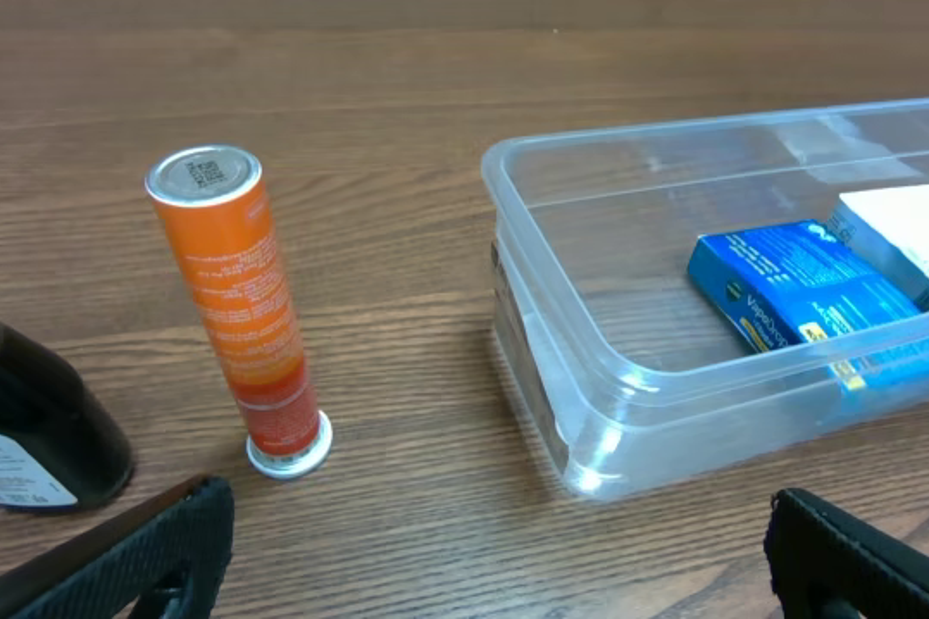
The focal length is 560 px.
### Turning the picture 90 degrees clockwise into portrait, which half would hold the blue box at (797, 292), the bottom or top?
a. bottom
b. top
a

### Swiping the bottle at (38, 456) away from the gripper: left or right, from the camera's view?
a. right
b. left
b

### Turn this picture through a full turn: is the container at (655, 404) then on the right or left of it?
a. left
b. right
b

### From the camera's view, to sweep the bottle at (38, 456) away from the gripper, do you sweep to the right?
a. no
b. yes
a

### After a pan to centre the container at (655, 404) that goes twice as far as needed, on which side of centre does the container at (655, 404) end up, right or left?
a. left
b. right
a

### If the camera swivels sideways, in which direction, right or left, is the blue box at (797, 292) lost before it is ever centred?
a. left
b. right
a

